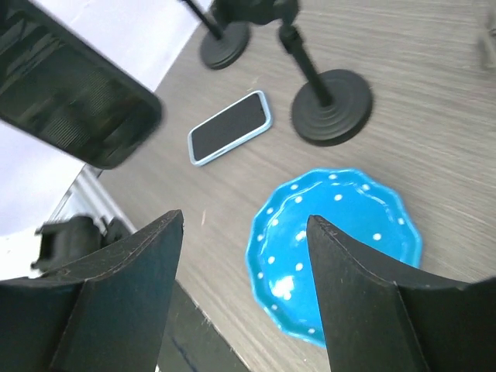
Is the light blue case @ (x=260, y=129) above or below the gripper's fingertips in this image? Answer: above
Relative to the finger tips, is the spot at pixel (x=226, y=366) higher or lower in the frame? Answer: lower
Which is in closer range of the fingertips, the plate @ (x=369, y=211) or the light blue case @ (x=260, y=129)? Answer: the plate
